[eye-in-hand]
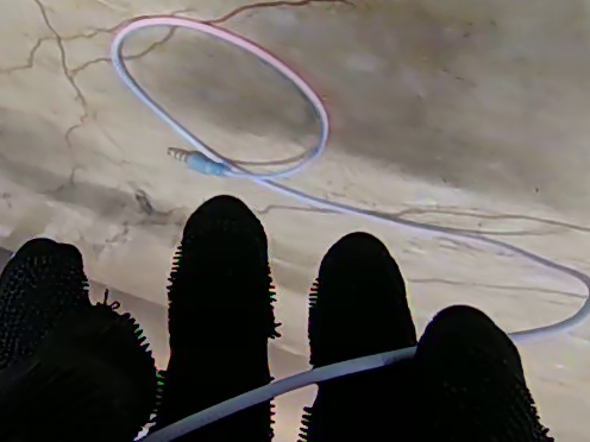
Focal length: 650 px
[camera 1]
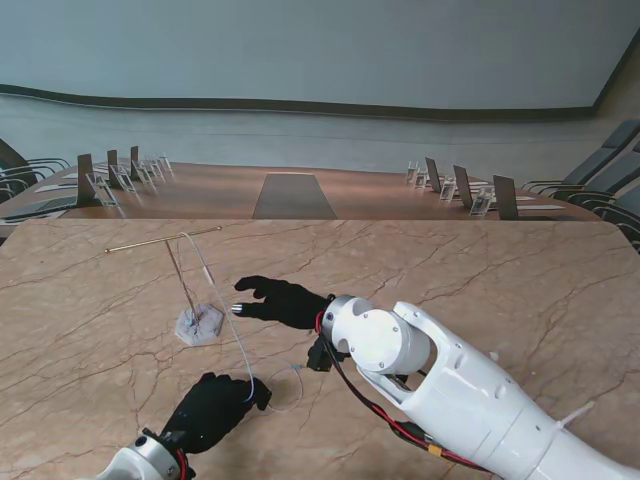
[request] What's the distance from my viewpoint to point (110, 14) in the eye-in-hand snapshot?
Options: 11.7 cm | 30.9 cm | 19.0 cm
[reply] 19.0 cm
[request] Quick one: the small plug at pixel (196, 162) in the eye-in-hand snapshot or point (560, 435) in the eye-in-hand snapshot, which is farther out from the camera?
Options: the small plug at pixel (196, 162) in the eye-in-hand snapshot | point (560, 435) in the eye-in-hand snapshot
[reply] point (560, 435) in the eye-in-hand snapshot
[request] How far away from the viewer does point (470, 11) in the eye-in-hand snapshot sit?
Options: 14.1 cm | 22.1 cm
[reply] 14.1 cm
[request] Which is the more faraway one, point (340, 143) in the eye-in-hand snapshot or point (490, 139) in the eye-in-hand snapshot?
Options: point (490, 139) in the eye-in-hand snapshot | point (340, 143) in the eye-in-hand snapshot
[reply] point (340, 143) in the eye-in-hand snapshot
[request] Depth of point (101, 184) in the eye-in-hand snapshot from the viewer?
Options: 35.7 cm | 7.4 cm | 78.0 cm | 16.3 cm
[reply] 35.7 cm
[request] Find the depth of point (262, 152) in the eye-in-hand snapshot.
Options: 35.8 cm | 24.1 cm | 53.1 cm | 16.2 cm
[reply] 24.1 cm
